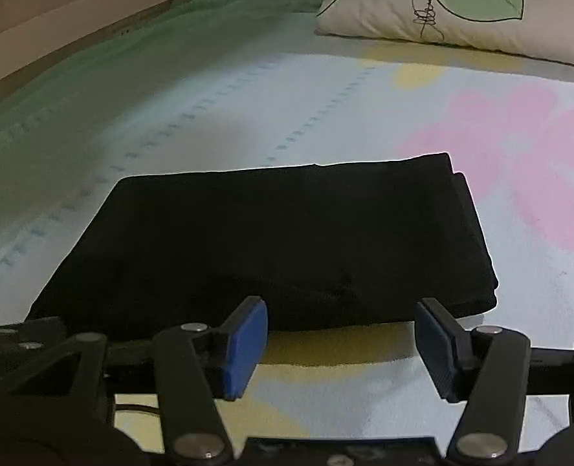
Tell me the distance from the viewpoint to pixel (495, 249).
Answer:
32.2 centimetres
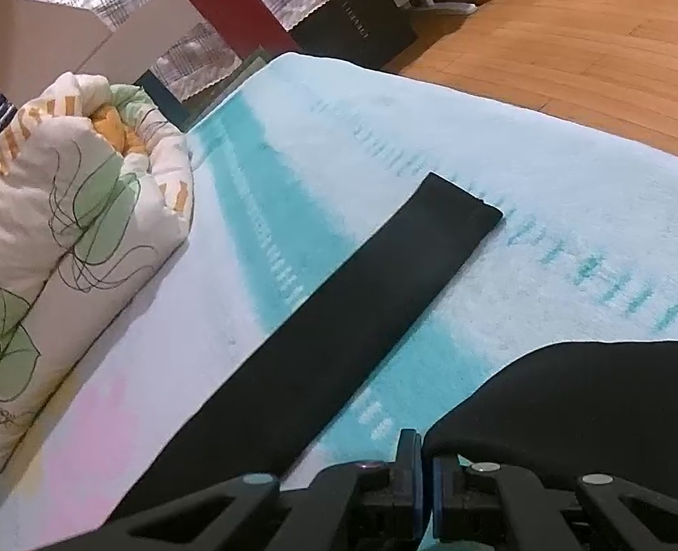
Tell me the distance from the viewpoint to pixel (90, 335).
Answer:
64.6 centimetres
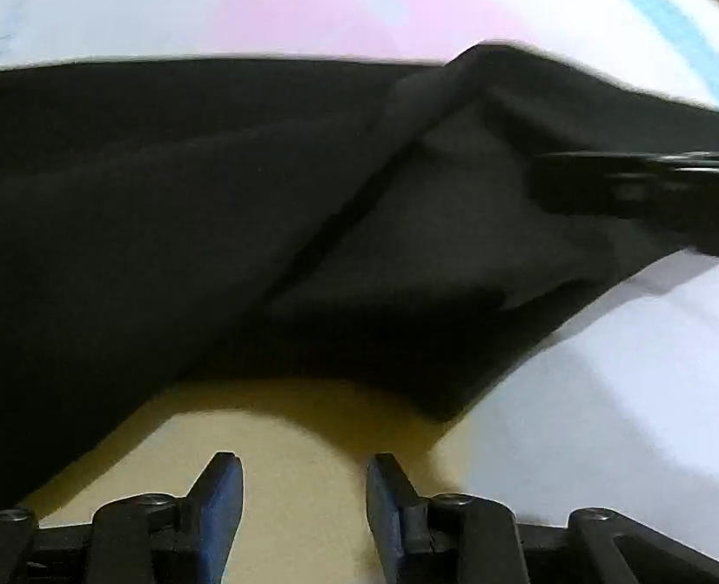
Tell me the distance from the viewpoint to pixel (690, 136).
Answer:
38.6 centimetres
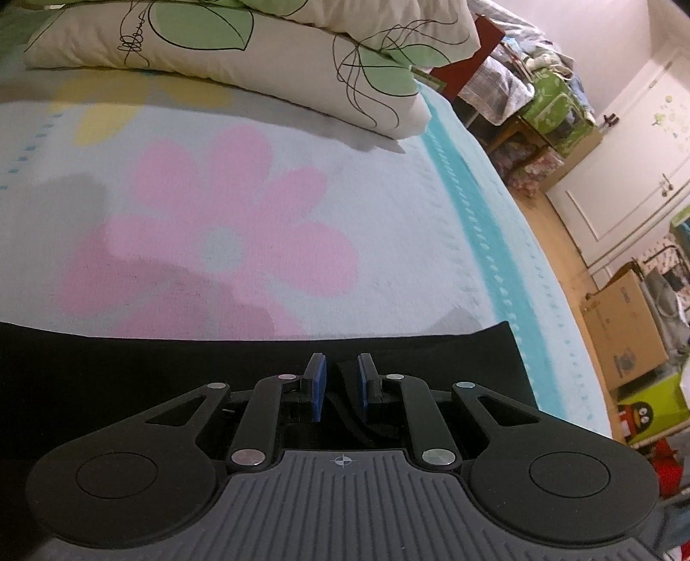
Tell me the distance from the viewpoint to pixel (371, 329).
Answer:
24.6 centimetres
